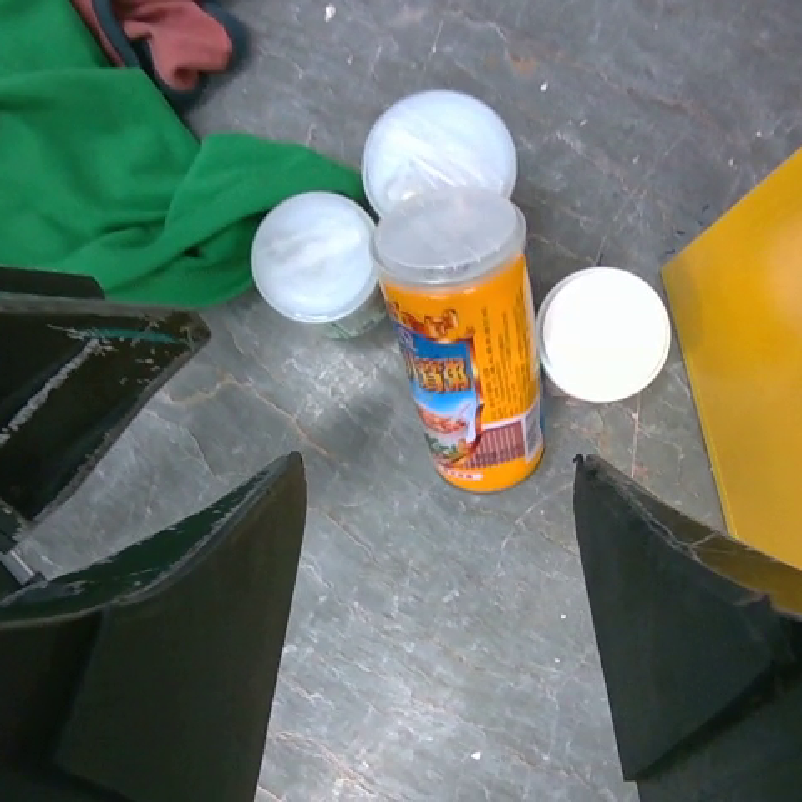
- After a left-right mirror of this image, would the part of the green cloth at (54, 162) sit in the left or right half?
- Right.
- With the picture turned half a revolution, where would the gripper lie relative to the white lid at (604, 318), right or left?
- Right.
